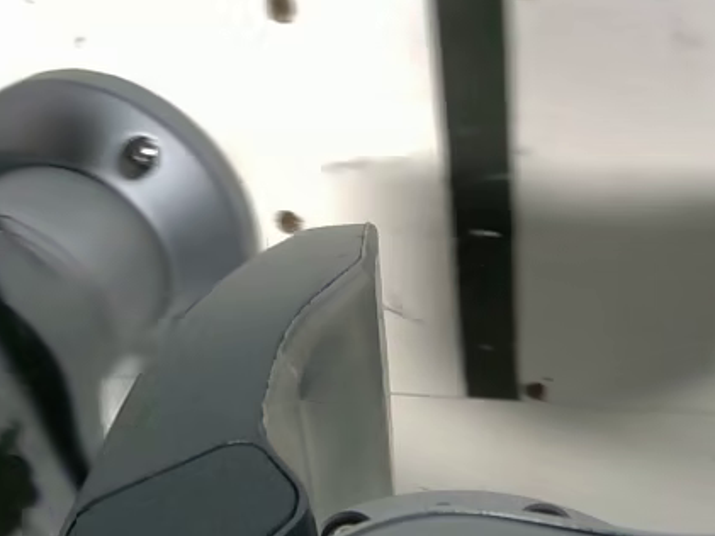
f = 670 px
Need the farther of the surface at (235, 455) and the surface at (211, 9) from the camera. Use a full sentence.
When the surface at (235, 455) and the surface at (211, 9) are compared by camera distance, the farther is the surface at (211, 9).
Where along the depth axis is the surface at (226, 411), counting from the camera in m? Use a full sentence.
As far as I can tell, the surface at (226, 411) is 0.080 m from the camera.
In this picture, how far from the camera is the surface at (653, 396) in m? Use a full sentence.
The surface at (653, 396) lies at roughly 0.220 m from the camera.
What's the as-the-crow-flies distance from the surface at (372, 143) to the surface at (226, 411) in m? Use a full sentence.
The distance separating the surface at (372, 143) and the surface at (226, 411) is roughly 0.129 m.
Which is the closer of the two, the surface at (428, 338) or the surface at (372, 143)? Use a full sentence.
Of the surface at (428, 338) and the surface at (372, 143), the lower depth value goes to the surface at (372, 143).
Say the depth of the surface at (138, 199). I need it in m. Use a full sentence.
In camera coordinates, the surface at (138, 199) has a depth of 0.207 m.
